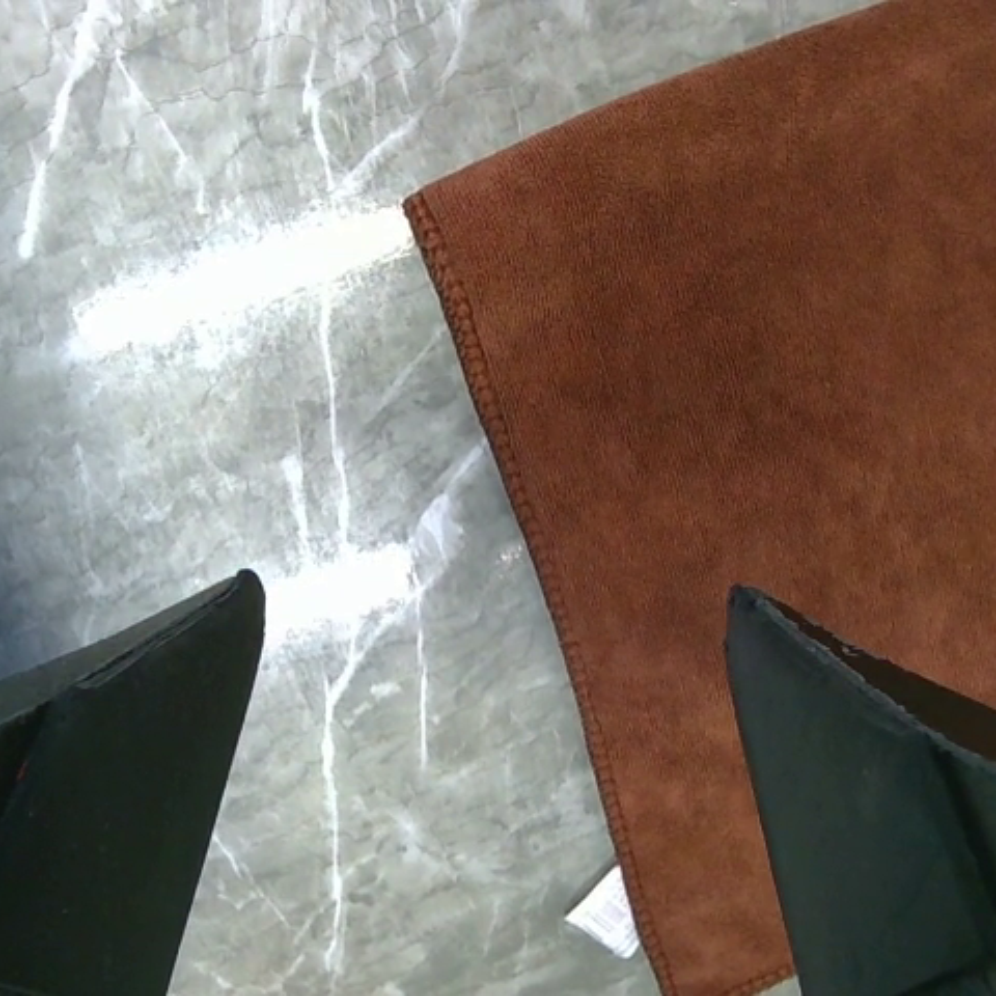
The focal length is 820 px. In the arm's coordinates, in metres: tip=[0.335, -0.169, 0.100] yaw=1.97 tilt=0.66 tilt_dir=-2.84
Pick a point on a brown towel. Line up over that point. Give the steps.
Brown towel: at (820, 320)
Where the gripper would land: (484, 495)
Error right in the picture ≈ 0.091 m
Error up in the picture ≈ 0.049 m
Picture right, in the arm's axes = (cos(yaw), sin(yaw)) = (cos(1.97), sin(1.97)) = (-0.389, 0.921)
Picture up, in the arm's axes = (-sin(yaw), cos(yaw)) = (-0.921, -0.389)
Move = error right · picture right + error up · picture up = 0.091 · (-0.389, 0.921) + 0.049 · (-0.921, -0.389) = (-0.081, 0.065) m
New position = tip + move = (0.335, -0.169) + (-0.081, 0.065) = (0.254, -0.104) m
Distance to move = √((-0.081)² + 0.065²) = 0.104 m
Lined up before moving (within 0.02 m)? 0.104 ≥ 0.02, so no
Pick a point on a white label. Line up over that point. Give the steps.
White label: at (602, 914)
Where the gripper would land: (484, 495)
Error right in the picture ≈ 0.039 m
Error up in the picture ≈ -0.149 m
Picture right, in the arm's axes = (cos(yaw), sin(yaw)) = (cos(1.97), sin(1.97)) = (-0.389, 0.921)
Picture up, in the arm's axes = (-sin(yaw), cos(yaw)) = (-0.921, -0.389)
Move = error right · picture right + error up · picture up = 0.039 · (-0.389, 0.921) + (-0.149) · (-0.921, -0.389) = (0.122, 0.094) m
New position = tip + move = (0.335, -0.169) + (0.122, 0.094) = (0.457, -0.075) m
Distance to move = √(0.122² + 0.094²) = 0.154 m
Lined up before moving (within 0.02 m)? 0.154 ≥ 0.02, so no
